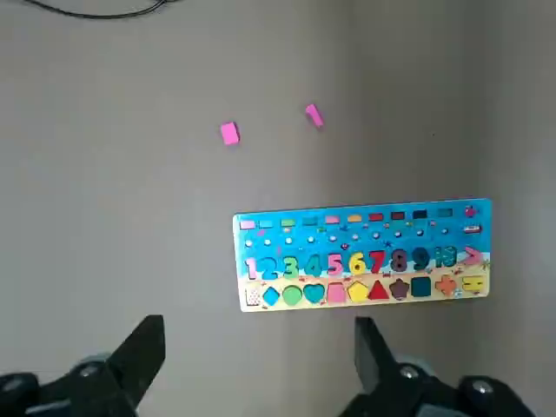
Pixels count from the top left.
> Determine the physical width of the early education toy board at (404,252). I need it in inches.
7.0
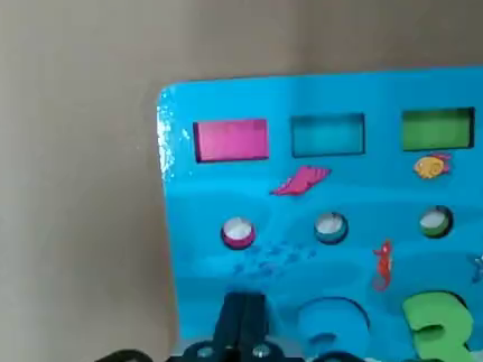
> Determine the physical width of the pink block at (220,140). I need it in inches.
0.5
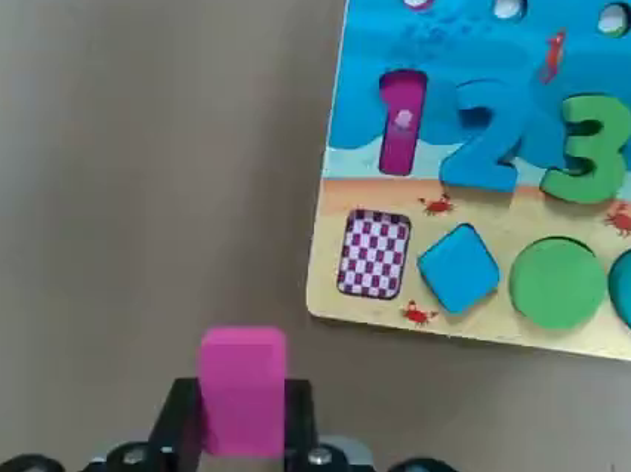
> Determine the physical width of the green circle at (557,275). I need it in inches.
1.4
